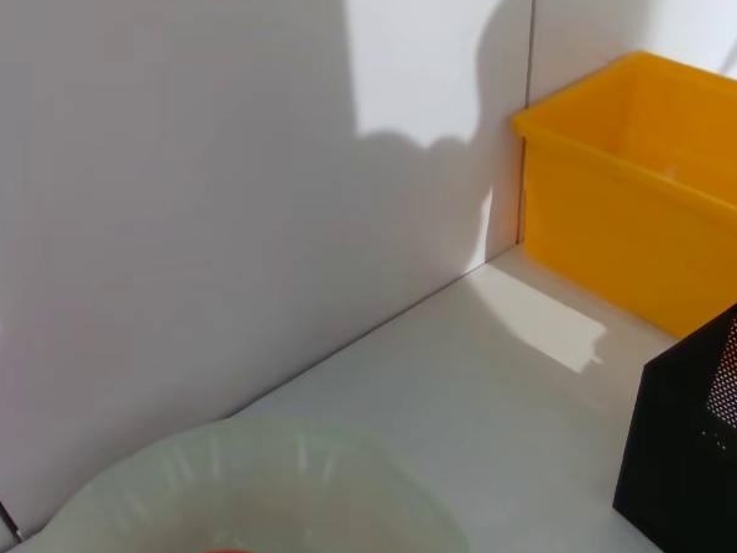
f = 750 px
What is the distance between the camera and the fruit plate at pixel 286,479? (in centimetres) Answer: Looks like 41.4 cm.
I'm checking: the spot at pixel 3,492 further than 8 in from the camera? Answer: yep
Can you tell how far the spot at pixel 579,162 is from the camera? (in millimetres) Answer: I'd say 486 mm.
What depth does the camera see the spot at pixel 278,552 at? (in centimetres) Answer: 40.0 cm, roughly.
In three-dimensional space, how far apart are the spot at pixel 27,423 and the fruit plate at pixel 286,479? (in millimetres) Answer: Around 136 mm, point to point.
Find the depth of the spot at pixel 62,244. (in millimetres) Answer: Estimated at 351 mm.
